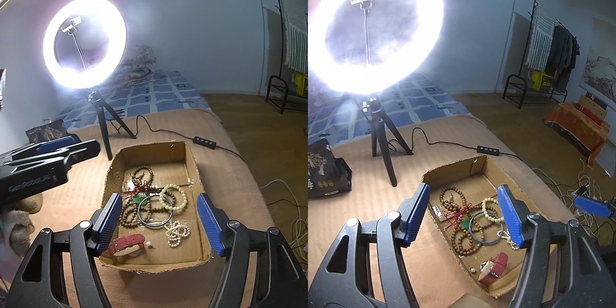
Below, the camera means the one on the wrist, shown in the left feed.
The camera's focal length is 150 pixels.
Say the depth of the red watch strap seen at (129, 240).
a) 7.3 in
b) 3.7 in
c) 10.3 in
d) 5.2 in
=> a
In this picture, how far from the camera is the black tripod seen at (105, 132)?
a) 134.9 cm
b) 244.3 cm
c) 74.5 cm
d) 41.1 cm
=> d
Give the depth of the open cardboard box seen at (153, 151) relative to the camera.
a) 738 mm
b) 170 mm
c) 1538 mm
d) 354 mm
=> d
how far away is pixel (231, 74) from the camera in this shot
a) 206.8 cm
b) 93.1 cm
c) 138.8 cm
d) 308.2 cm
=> c
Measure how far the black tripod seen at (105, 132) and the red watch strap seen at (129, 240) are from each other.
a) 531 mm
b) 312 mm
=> b
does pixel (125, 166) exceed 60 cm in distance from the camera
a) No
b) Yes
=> a
